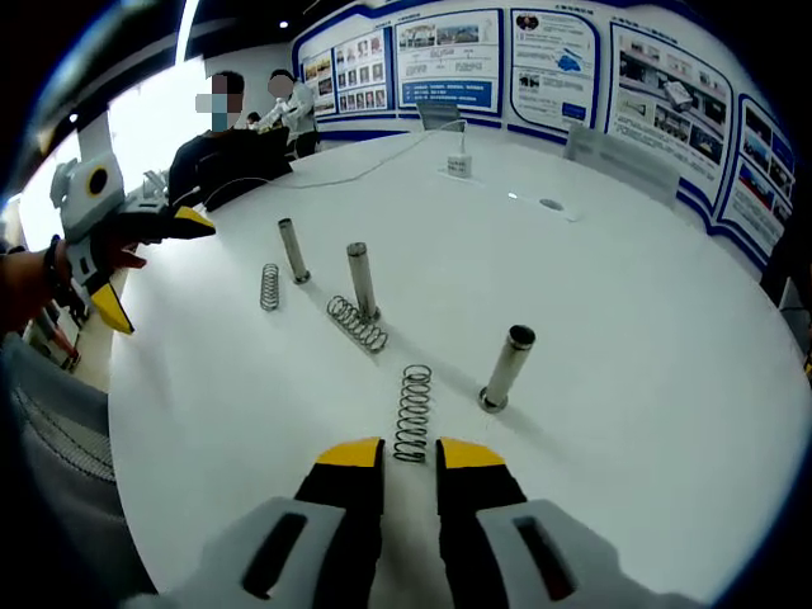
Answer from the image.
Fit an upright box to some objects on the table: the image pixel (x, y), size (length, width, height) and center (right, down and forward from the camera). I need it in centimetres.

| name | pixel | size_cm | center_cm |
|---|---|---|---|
| metal cylindrical rod | [520, 340] | [1.2, 1.1, 5.8] | [4.6, 3.4, 11.6] |

